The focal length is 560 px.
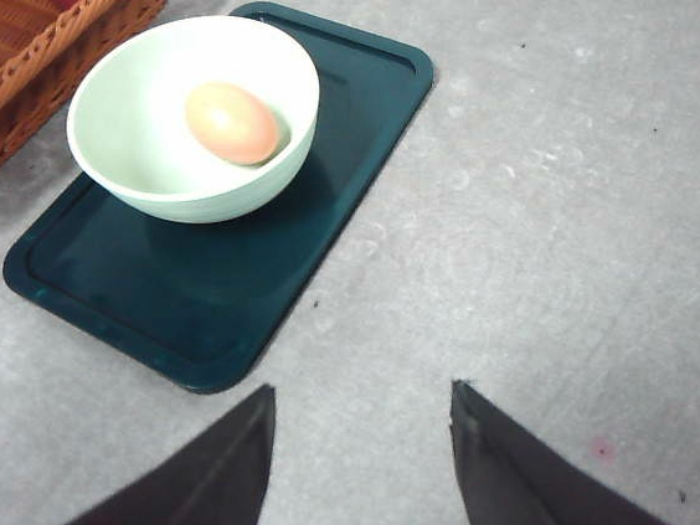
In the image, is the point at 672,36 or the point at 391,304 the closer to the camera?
the point at 391,304

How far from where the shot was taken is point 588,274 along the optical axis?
305 mm

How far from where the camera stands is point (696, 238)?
311 mm

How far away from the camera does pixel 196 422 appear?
279mm

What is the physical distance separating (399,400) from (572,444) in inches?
3.29

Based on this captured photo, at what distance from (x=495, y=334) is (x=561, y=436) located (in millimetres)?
58

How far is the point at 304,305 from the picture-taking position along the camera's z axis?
30.7 cm

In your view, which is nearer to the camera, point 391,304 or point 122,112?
point 391,304

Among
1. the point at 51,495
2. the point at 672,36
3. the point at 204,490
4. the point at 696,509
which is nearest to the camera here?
the point at 204,490

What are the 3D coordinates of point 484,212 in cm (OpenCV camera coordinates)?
(7.9, -2.9, 32.8)

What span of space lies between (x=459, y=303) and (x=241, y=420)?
21.2cm

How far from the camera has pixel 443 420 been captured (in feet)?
0.893

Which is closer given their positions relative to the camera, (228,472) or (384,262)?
(228,472)

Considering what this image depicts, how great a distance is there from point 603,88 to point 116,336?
33.5cm

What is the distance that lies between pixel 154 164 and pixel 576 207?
0.818ft

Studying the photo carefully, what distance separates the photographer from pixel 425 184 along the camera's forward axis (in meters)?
0.341

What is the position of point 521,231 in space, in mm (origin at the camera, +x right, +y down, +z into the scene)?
(99, -18, 321)

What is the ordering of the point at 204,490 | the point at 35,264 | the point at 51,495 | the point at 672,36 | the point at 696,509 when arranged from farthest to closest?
the point at 672,36, the point at 35,264, the point at 51,495, the point at 696,509, the point at 204,490

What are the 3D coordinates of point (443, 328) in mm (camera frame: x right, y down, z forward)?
(50, 35, 295)

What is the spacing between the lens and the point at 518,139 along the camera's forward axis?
354 millimetres

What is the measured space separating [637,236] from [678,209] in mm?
32

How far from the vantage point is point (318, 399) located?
281 mm

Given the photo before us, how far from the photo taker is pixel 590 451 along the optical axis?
26.1cm
